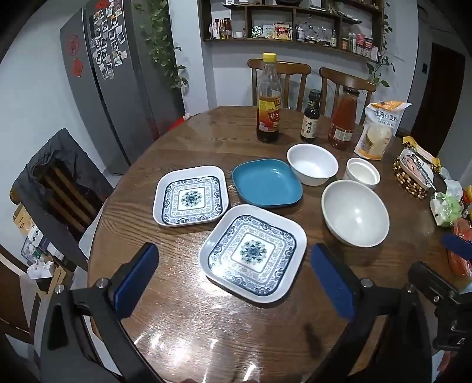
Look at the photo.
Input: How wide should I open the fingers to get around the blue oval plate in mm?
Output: ~129 mm
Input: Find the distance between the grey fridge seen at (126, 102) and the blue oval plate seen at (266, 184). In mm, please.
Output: ~1179 mm
